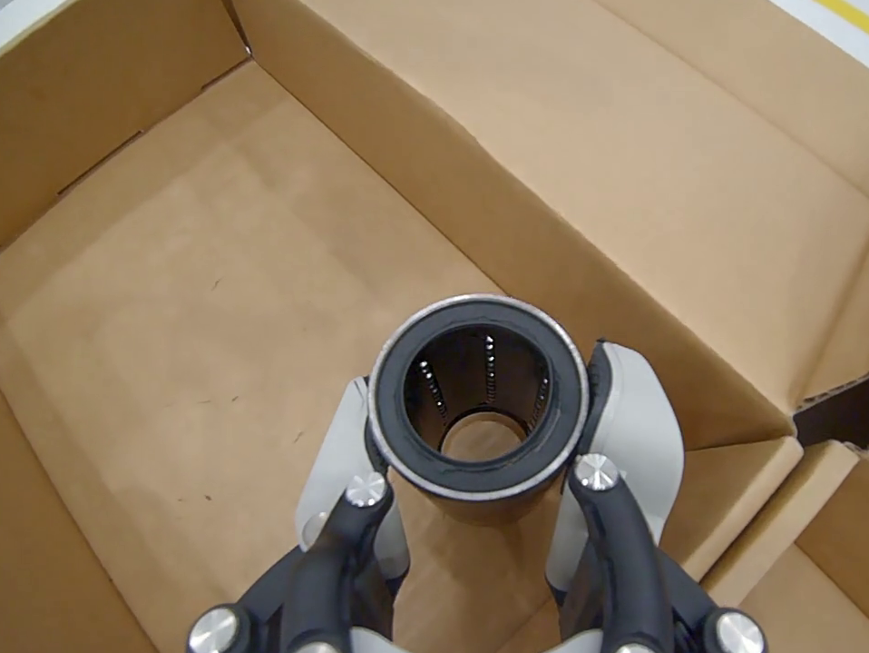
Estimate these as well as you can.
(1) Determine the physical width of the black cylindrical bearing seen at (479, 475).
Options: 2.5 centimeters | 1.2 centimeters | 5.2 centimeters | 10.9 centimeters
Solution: 5.2 centimeters
